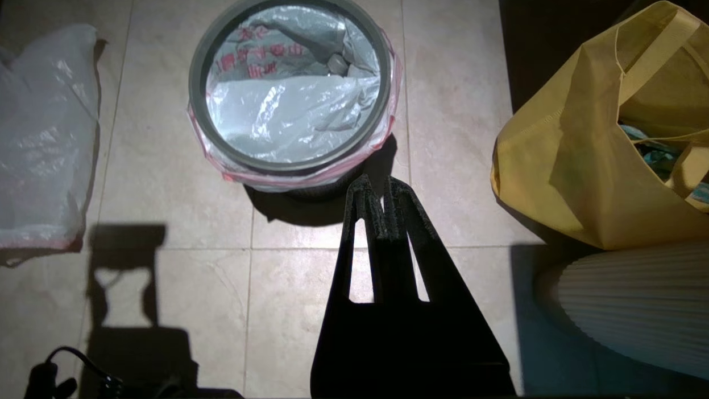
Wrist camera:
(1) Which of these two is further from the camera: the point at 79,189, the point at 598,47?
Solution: It would be the point at 79,189.
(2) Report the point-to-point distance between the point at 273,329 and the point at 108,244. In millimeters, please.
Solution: Around 357 millimetres.
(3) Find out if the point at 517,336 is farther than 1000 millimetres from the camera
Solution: no
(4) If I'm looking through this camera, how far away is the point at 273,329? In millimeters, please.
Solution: Roughly 652 millimetres.
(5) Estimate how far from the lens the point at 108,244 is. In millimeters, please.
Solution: It's about 690 millimetres away.
